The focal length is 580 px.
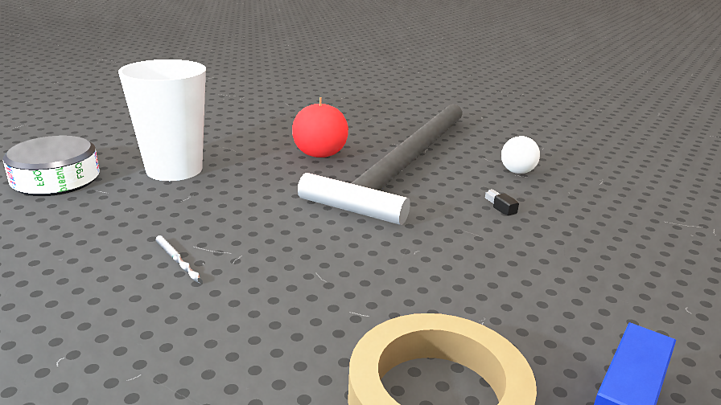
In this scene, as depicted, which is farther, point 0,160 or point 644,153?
point 644,153

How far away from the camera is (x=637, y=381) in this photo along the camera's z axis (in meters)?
0.324

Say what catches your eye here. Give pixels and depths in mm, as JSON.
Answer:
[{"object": "hammer", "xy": [379, 176], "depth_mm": 600}, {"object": "cup", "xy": [167, 115], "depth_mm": 581}, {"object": "plug", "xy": [502, 202], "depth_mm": 580}, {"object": "can", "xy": [51, 165], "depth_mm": 566}]

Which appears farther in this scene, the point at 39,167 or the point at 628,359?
the point at 39,167

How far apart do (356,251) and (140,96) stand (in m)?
0.264

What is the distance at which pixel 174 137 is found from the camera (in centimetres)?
59.5

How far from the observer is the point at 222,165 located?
26.05 inches

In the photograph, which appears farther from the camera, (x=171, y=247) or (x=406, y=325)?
(x=171, y=247)

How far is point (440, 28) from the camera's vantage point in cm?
146.6

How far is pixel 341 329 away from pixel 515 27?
129.7cm

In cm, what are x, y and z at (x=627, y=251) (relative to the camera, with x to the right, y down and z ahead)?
(24.1, 4.5, 52.7)

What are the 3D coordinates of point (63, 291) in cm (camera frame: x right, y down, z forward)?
(-22.5, 6.7, 44.3)

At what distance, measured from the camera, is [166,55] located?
1.106 m

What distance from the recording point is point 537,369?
0.388 meters

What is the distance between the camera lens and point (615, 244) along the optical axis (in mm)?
538

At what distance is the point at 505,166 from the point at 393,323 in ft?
1.117

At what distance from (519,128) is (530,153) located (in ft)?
0.574

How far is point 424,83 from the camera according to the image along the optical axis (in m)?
1.001
